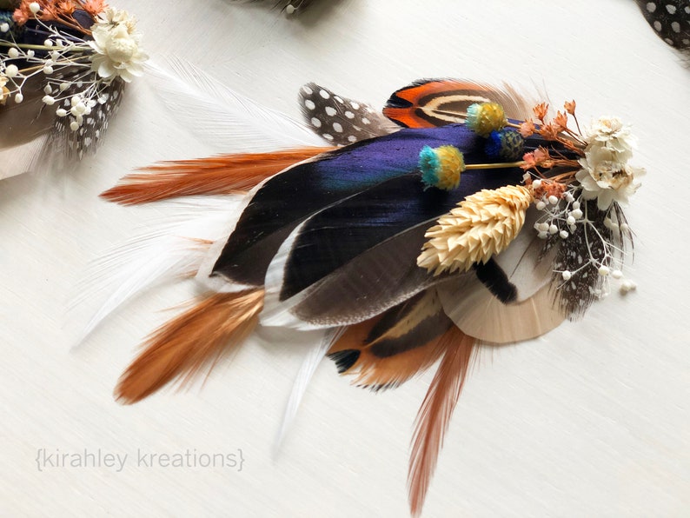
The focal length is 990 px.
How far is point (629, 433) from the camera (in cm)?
21.7
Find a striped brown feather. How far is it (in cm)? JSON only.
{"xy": [447, 102], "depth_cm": 23.5}
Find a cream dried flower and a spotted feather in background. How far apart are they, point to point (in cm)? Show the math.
Cream dried flower: at (475, 229), depth: about 21.1 cm
Spotted feather in background: at (341, 116), depth: about 23.4 cm
Difference in the image plane: about 4.0 cm
Depth difference = 23.4 - 21.1 = 2.3 cm
Distance = sqrt(difference in the image plane^2 + depth difference^2) = sqrt(4.0^2 + 2.3^2) = 4.6 cm
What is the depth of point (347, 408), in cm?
21.6
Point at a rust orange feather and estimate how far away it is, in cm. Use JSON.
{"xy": [205, 176], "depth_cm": 22.9}
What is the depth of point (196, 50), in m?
0.240
